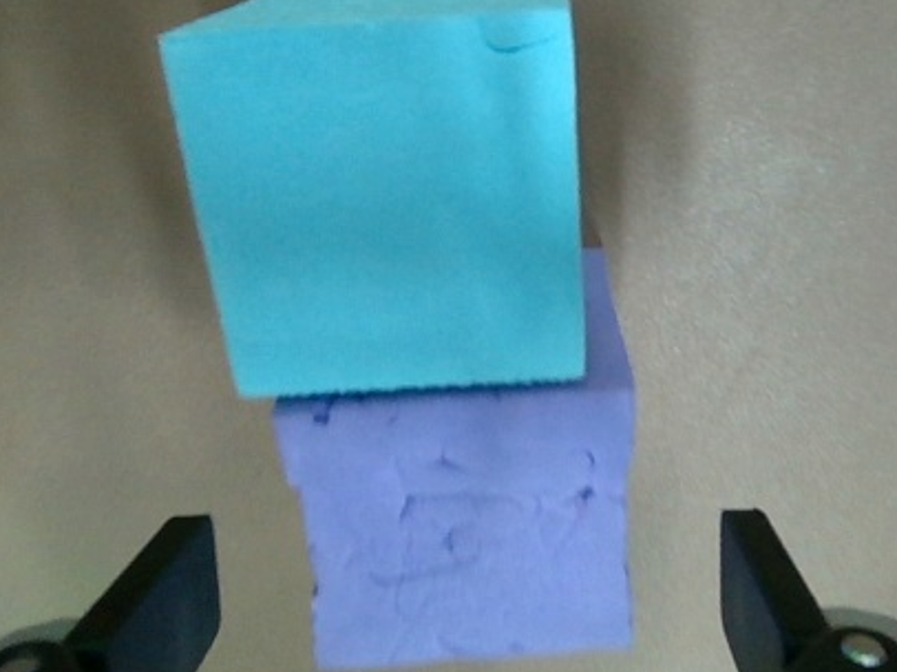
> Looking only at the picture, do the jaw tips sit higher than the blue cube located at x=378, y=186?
No
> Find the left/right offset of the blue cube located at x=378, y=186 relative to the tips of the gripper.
Left by 12 millimetres
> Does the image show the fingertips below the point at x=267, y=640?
No
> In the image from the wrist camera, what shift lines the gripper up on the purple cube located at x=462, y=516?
Left by 1 millimetre / up by 7 millimetres
